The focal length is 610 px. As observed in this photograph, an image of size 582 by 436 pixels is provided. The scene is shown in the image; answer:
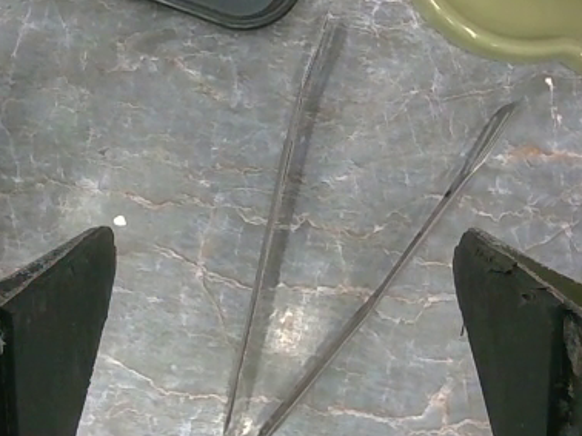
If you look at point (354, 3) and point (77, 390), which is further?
point (354, 3)

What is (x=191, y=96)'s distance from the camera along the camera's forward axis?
0.37 meters

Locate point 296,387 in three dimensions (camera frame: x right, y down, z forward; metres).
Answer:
(0.003, 0.101, 0.371)

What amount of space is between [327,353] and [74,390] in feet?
0.85

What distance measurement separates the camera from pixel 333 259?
37.5 centimetres

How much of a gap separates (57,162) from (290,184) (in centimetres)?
14.2

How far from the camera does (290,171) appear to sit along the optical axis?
37.5 centimetres

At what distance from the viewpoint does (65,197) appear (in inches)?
14.30

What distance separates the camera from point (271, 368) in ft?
1.22

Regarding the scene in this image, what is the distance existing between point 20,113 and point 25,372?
300 millimetres

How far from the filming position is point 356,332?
1.230 feet

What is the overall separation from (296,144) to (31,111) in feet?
0.54

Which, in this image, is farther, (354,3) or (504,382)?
(354,3)

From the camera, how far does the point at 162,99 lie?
370mm

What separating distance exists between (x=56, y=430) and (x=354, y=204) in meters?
0.28

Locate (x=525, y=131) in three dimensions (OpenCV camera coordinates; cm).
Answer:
(15.2, -5.6, 38.8)

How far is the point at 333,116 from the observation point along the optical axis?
14.88 inches

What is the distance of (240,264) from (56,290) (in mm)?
255

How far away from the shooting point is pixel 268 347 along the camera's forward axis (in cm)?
37.0

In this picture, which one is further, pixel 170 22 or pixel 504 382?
pixel 170 22

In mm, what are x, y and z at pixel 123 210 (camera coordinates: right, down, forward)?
(-101, -5, 366)
